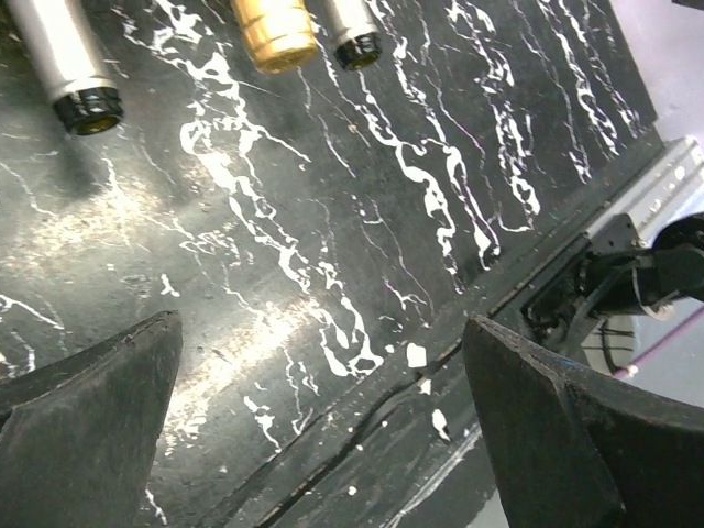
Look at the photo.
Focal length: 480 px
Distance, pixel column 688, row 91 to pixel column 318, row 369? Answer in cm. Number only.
58.2
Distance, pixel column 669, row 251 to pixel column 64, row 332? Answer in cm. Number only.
43.7
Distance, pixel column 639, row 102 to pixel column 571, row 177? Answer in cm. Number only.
17.5
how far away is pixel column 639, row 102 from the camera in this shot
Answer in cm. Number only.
58.3
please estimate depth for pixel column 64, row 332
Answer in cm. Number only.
25.8
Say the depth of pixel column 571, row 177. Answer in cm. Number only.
50.2
